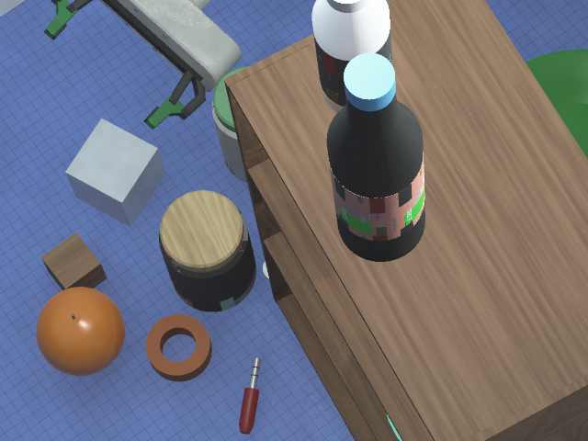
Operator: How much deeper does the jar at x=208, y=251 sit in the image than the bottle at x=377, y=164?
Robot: 0.53 meters.
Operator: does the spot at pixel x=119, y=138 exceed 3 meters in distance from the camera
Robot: No.
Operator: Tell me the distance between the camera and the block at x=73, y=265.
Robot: 1.96 meters.
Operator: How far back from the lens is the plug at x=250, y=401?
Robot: 1.93 meters.
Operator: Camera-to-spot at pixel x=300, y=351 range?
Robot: 1.96 meters.
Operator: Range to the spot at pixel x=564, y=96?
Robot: 2.02 meters.
